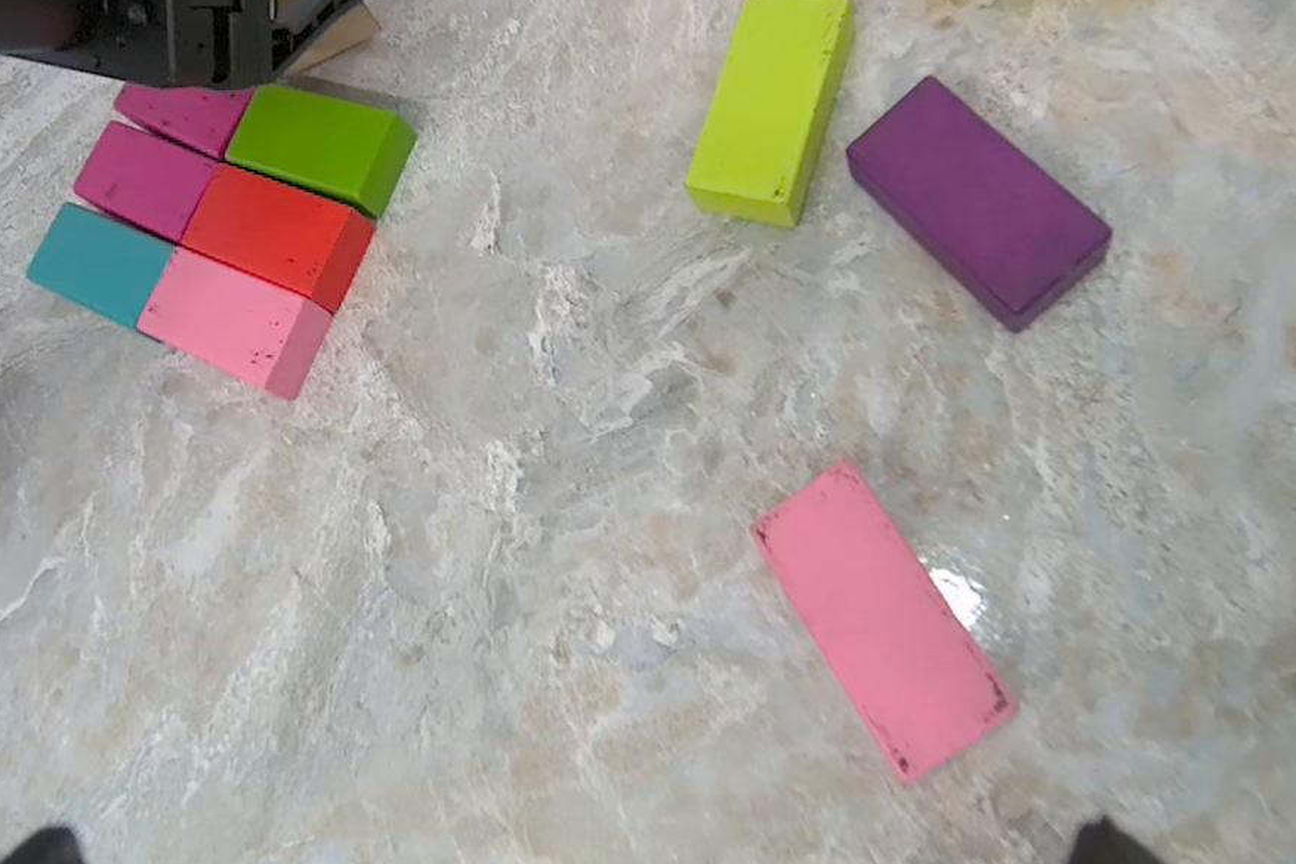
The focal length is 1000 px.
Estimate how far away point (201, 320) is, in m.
0.316
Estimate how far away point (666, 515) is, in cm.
25.8
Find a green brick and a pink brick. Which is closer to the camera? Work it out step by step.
Green brick: at (789, 49), depth ≈ 27.3 cm
Pink brick: at (926, 691), depth ≈ 21.0 cm
Compare the depths: 21.0 < 27.3
Closer to the camera: pink brick
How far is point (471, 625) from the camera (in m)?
0.266
